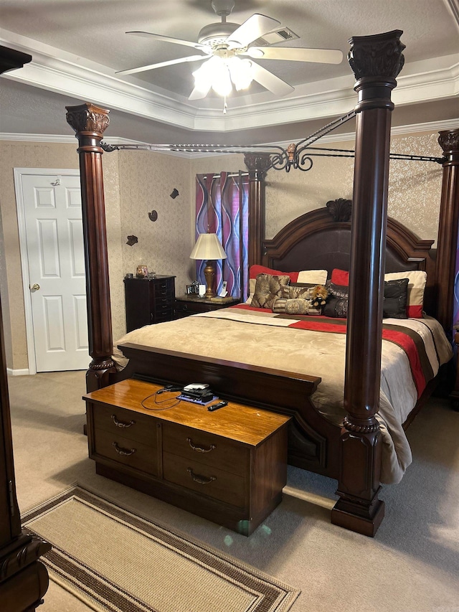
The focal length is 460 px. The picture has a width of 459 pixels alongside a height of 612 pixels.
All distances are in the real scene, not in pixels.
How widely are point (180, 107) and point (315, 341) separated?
2.64m

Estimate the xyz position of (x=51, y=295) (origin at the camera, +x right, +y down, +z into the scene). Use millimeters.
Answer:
(-1957, -118, 5086)

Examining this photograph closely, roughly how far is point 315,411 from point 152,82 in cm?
298

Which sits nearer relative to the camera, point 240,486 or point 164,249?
point 240,486

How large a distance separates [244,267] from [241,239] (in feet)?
1.13

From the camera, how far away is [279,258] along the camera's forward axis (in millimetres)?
5180

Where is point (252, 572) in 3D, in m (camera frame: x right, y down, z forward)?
(0.10, 1.18, 2.05)

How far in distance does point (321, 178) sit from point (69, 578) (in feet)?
13.9

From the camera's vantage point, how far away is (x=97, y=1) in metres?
2.56

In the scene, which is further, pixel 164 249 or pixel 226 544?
pixel 164 249

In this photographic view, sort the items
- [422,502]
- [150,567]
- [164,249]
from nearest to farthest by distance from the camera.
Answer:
[150,567], [422,502], [164,249]

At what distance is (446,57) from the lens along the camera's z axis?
3.40m

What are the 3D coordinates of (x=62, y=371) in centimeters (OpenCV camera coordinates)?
(-188, 73, 519)

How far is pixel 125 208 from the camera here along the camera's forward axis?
17.1ft

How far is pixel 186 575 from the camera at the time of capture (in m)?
2.03

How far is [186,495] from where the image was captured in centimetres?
247

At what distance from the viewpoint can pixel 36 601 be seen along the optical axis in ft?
3.91

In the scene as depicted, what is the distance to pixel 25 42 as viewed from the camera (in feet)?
9.83

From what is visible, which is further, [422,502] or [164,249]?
[164,249]

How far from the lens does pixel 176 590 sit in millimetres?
1945

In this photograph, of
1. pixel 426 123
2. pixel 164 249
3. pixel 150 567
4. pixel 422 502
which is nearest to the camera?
pixel 150 567

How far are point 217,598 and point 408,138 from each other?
13.8 feet

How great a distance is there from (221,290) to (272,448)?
3483mm
